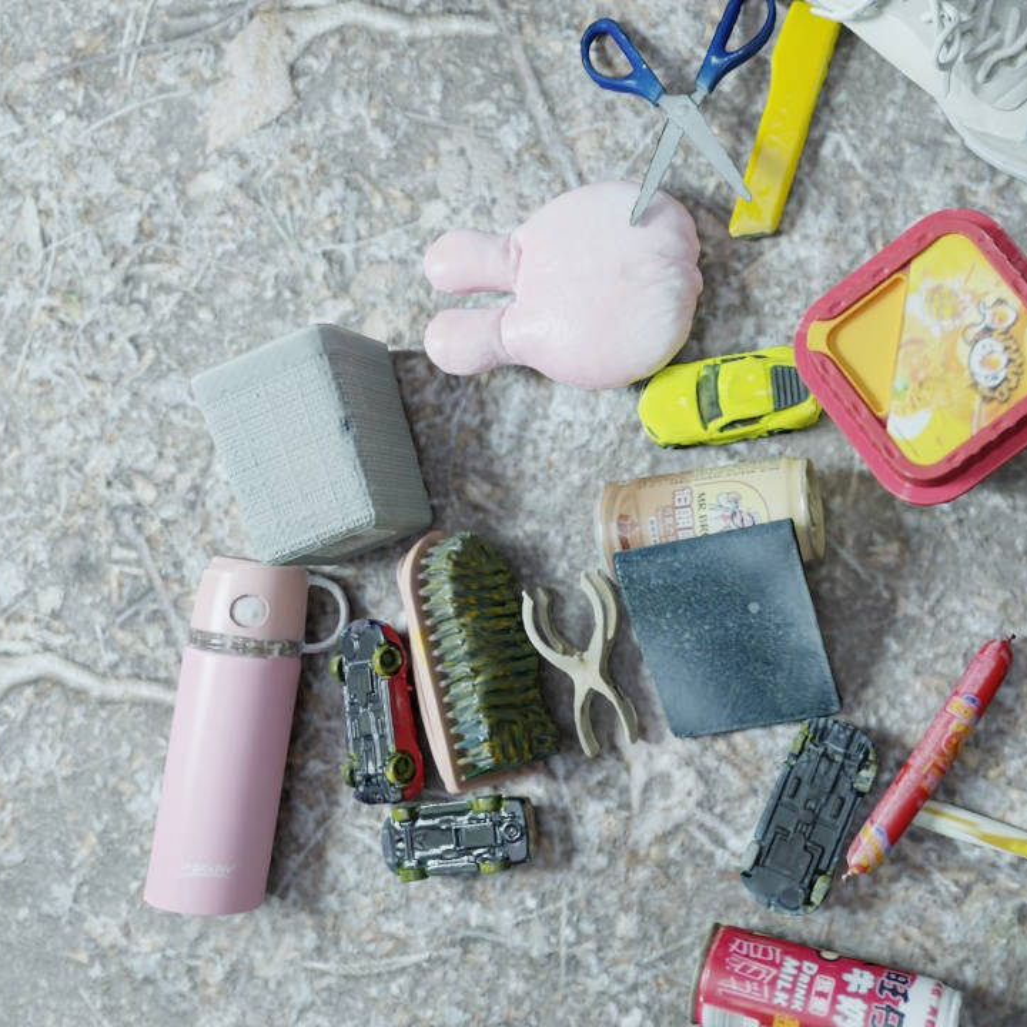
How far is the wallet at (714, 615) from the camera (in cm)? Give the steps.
Opposite edges: (704, 534), (756, 728)
Real span ≈ 10.5 cm
Apparent span = √((756 − 704)² + (728 − 534)²) = 201 px
Focal length ≈ 1310 px
Depth = focal length × real span ÷ apparent span = 1310 × 10.5 ÷ 201 = 68.4 cm
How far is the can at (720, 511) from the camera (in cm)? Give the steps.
Opposite edges: (594, 529), (824, 508)
Real span ≈ 12.4 cm
Apparent span = √((824 − 594)² + (529 − 508)²) = 231 px
Depth = focal length × real span ÷ apparent span = 1310 × 12.4 ÷ 231 = 70.3 cm
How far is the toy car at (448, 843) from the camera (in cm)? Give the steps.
Opposite edges: (382, 845), (532, 829)
Real span ≈ 8.5 cm
Apparent span = √((532 − 382)² + (845 − 829)²) = 151 px
Depth = focal length × real span ÷ apparent span = 1310 × 8.5 ÷ 151 = 73.7 cm
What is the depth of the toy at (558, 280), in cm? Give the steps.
Opposite edges: (427, 278), (702, 278)
Real span ≈ 15.5 cm
Apparent span = 702 − 427 = 275 px
Depth = focal length × real span ÷ apparent span = 1310 × 15.5 ÷ 275 = 73.8 cm
